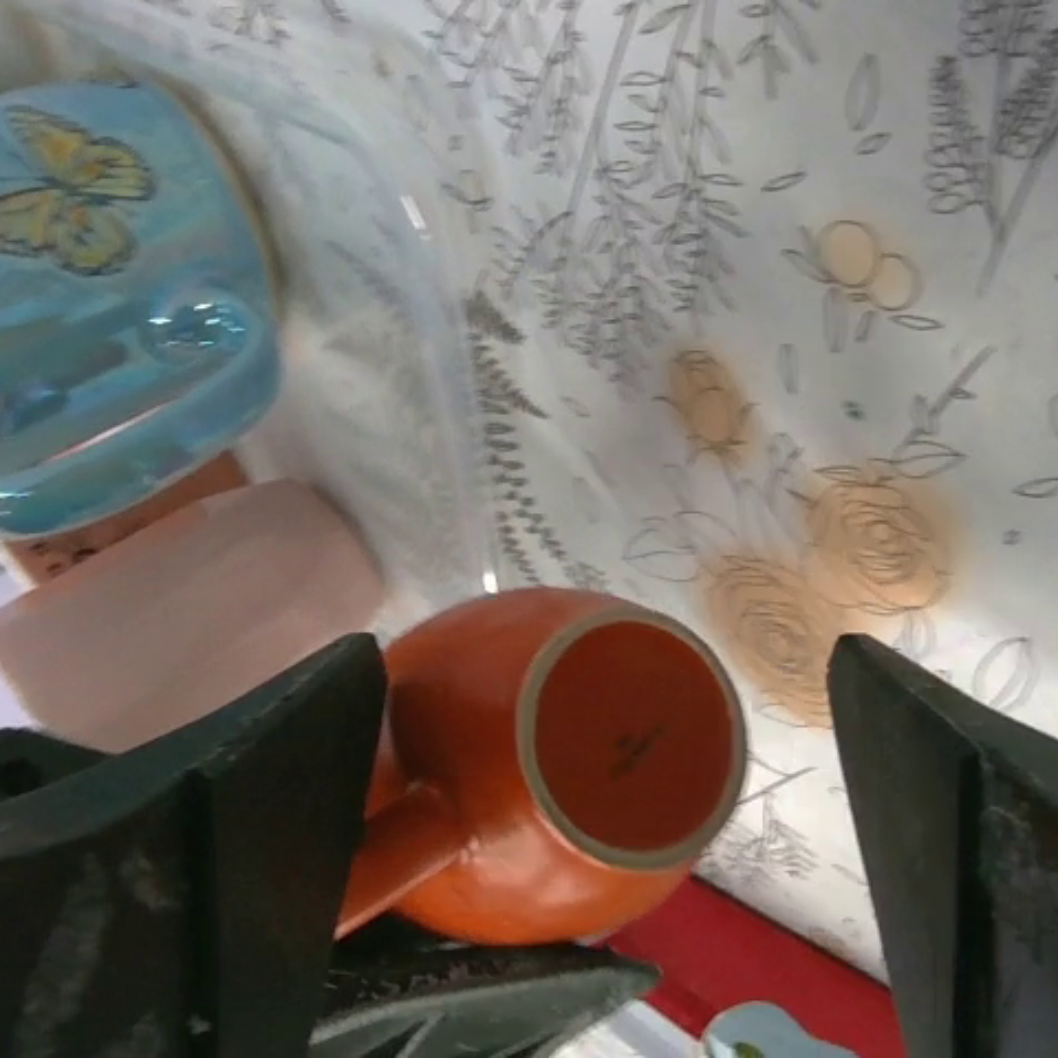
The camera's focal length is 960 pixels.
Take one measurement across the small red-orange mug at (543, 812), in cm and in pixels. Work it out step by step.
True size ≈ 5.5 cm
Opposite edges: (535, 941), (557, 589)
Apparent size = sqrt((557 - 535)^2 + (941 - 589)^2) = 353 px
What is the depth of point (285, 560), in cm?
32.1
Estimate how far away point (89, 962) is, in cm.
6.7
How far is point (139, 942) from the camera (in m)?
0.075
